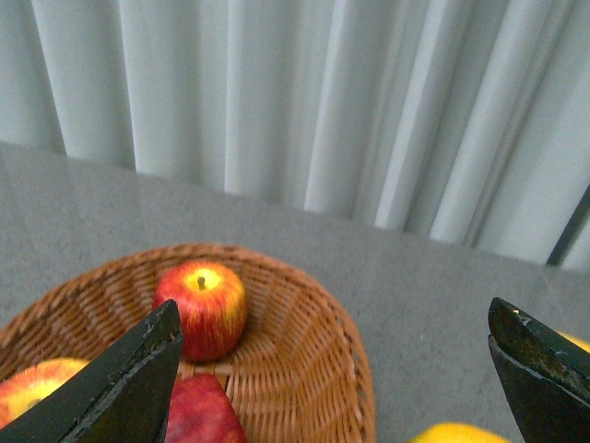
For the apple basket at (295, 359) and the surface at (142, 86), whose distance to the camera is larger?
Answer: The surface at (142, 86) is the farther one.
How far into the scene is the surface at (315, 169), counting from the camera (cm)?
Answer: About 52.4 cm.
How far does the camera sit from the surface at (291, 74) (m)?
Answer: Looks like 0.518 m.
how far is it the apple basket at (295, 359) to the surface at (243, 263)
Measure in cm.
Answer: Straight line: 9.2 cm.
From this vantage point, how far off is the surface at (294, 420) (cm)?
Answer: 25.4 cm or so.
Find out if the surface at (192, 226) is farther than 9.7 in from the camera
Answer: Yes.
